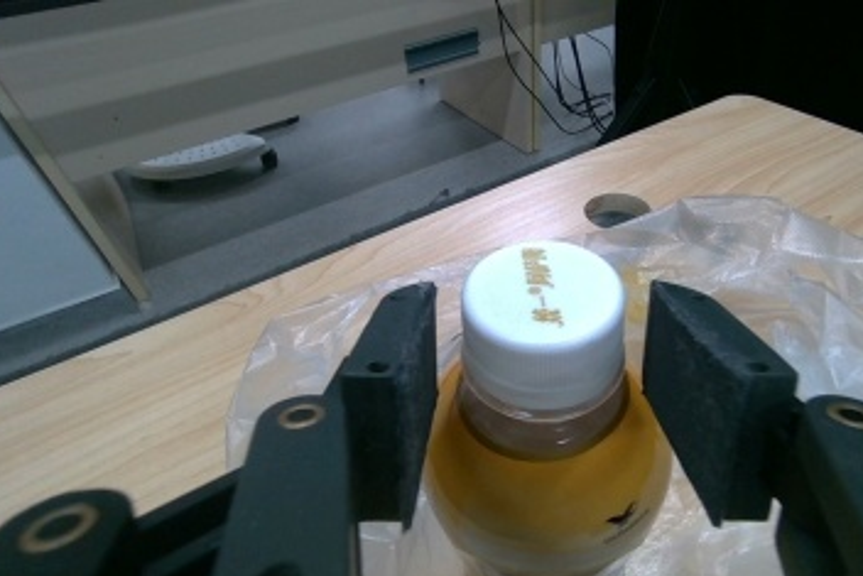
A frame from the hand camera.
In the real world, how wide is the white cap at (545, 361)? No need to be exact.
2cm.
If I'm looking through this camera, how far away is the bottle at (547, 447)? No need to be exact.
8cm.
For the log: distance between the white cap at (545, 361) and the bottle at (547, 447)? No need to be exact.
2cm.
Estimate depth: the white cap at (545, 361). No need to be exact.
7cm.
